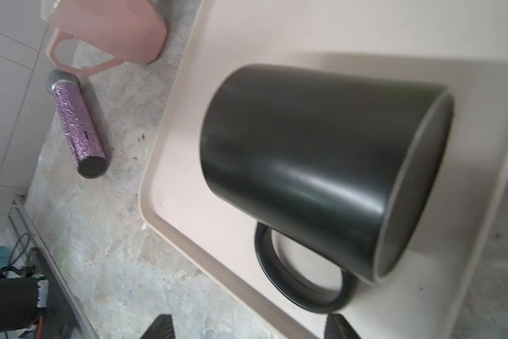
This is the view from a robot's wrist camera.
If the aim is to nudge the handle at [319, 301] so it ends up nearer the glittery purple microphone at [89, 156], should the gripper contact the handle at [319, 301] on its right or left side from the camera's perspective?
Right

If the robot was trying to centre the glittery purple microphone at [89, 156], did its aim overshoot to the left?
No

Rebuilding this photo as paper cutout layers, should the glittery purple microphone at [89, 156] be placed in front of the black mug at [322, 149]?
No

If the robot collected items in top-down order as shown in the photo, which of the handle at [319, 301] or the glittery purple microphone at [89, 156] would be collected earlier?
The glittery purple microphone

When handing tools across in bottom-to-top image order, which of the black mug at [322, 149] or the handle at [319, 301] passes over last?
The black mug

